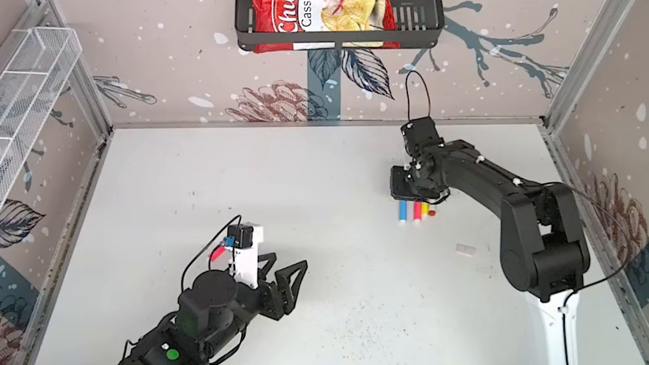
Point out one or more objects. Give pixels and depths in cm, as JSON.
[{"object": "red cassava chips bag", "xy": [304, 4], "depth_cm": 89.6}, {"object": "white wire mesh shelf", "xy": [13, 101], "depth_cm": 84.8}]
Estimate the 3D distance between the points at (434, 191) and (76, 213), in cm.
83.1
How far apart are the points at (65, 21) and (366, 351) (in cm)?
93.5
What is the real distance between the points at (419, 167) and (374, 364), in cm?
36.4
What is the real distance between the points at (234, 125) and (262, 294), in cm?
67.1
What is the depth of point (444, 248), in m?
1.002
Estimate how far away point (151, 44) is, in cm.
109.1
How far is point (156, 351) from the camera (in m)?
0.591
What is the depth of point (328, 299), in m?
0.927
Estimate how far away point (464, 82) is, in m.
1.194
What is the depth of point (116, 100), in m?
1.216
